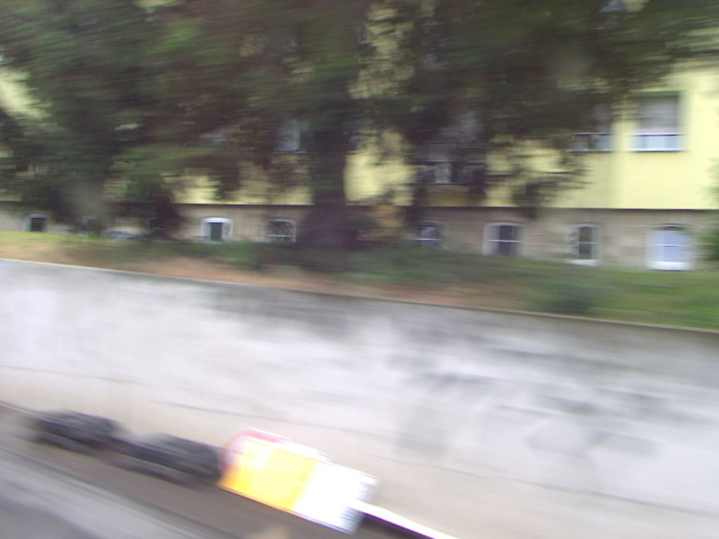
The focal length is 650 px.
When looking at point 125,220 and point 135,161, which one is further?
point 125,220

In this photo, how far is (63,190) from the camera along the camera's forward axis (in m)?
6.86

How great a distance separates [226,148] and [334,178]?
179 centimetres

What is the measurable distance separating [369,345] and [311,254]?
191 inches

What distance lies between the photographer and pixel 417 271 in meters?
7.63

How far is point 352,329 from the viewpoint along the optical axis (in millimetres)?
4648

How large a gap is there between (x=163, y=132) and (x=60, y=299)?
74.7 inches

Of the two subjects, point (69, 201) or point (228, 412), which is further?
point (69, 201)

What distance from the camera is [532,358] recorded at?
384 centimetres

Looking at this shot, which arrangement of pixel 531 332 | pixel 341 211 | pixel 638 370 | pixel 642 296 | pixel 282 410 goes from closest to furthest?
pixel 638 370 < pixel 531 332 < pixel 282 410 < pixel 642 296 < pixel 341 211

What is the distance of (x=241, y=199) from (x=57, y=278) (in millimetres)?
1991

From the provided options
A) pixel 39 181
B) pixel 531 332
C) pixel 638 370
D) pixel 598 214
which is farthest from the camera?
pixel 39 181

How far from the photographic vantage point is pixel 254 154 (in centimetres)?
694

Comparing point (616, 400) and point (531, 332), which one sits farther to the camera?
point (531, 332)

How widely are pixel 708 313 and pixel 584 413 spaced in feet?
7.11

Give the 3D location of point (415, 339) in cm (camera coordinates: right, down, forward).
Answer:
(38, 46, 435)

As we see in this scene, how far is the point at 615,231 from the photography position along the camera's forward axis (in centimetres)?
1528

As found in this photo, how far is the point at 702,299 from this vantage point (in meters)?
5.54

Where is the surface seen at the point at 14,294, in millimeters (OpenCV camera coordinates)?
(-3647, 270, 7130)

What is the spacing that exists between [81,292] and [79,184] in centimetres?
113

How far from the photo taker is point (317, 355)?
15.7 feet

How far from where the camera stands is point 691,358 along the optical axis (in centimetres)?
334

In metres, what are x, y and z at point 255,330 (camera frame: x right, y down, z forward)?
(-0.82, 0.48, 5.17)
